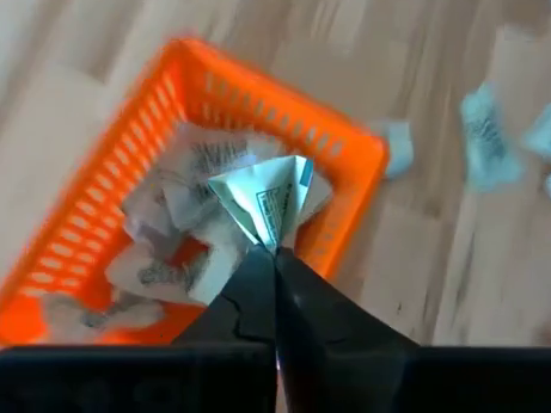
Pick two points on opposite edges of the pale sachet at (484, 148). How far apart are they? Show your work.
Real span ≈ 5.9 cm
Opposite edges: (464, 98), (499, 186)
Span in pixels = √((499 - 464)² + (186 - 98)²) = 95 px
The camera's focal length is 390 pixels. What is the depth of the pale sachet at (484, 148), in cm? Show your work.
Distance = focal length · real span / span in pixels = 390 · 5.9 / 95 = 24.2 cm
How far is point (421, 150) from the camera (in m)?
0.234
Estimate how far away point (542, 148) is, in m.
0.237
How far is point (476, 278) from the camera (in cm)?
21.9
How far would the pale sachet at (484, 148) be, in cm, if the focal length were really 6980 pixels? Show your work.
Distance = focal length · real span / span in pixels = 6980 · 5.9 / 95 = 433.5 cm
